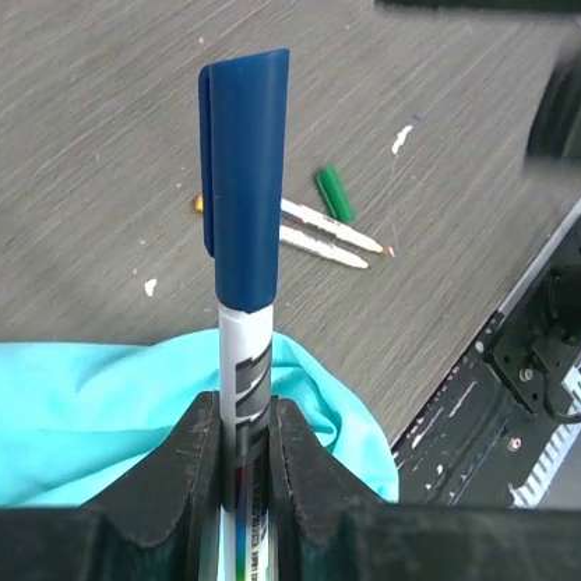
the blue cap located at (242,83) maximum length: 3.9 cm
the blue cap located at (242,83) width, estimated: 1.2 cm
